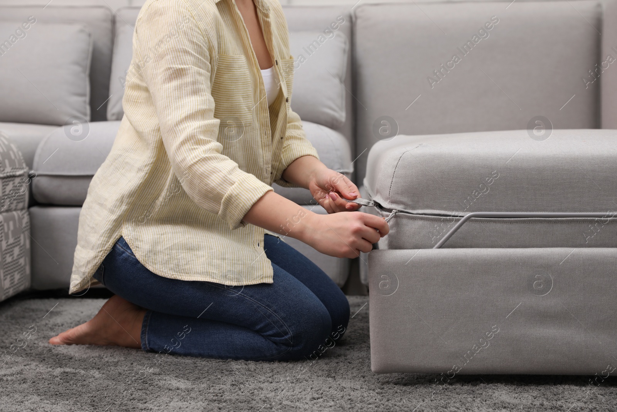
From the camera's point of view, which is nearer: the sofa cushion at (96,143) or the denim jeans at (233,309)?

the denim jeans

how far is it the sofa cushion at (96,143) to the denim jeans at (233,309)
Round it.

65 cm

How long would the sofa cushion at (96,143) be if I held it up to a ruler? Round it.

77 cm

